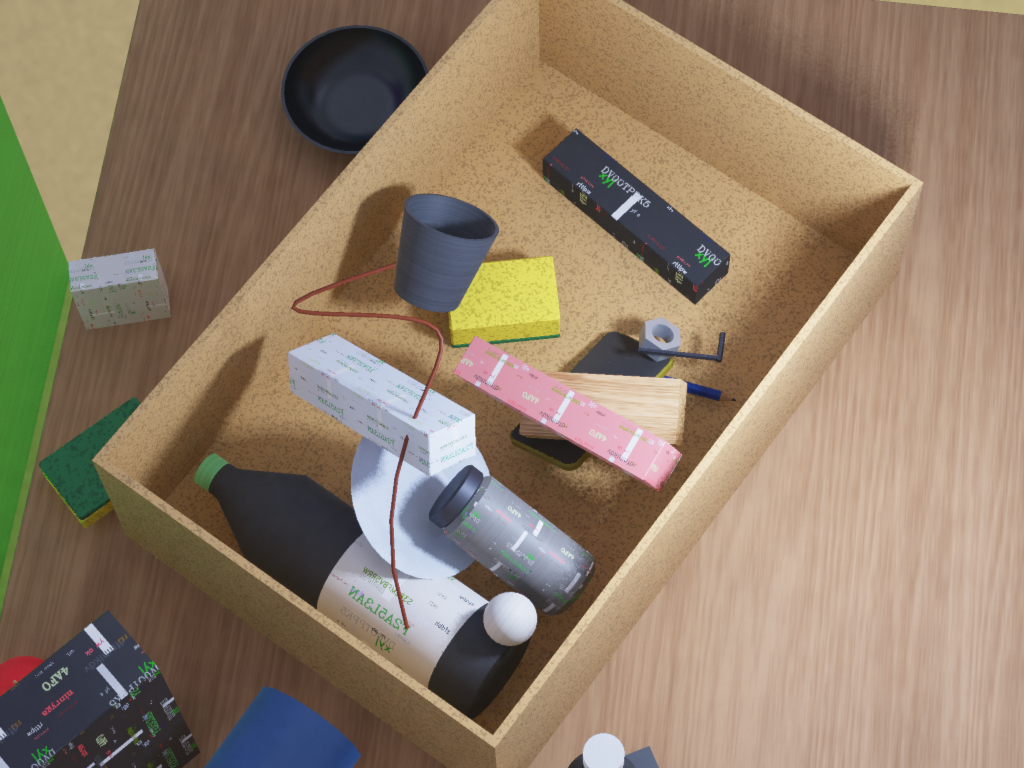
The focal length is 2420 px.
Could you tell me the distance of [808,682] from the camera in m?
2.020

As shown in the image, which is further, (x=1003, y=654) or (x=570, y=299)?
(x=570, y=299)

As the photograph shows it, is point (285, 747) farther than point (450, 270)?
No

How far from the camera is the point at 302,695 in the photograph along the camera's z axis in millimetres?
2024

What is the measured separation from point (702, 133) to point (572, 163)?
0.394 feet

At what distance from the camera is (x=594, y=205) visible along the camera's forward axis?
217.2 centimetres

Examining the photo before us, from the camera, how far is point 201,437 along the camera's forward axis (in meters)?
2.084

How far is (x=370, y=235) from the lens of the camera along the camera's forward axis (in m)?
2.155

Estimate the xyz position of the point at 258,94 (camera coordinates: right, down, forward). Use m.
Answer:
(-0.237, -0.271, 2.266)

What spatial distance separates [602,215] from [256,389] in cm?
34.6

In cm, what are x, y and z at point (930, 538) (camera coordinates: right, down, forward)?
(35.8, 13.2, 207.1)

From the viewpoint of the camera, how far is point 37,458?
211.7cm

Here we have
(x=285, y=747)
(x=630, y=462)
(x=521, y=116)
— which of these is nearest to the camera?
(x=285, y=747)

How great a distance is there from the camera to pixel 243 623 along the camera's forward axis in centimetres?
205.1

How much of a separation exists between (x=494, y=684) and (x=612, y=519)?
191 millimetres

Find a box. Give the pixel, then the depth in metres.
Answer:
(568, 413), 1.971 metres

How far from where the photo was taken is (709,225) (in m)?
2.196

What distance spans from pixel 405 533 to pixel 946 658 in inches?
18.30
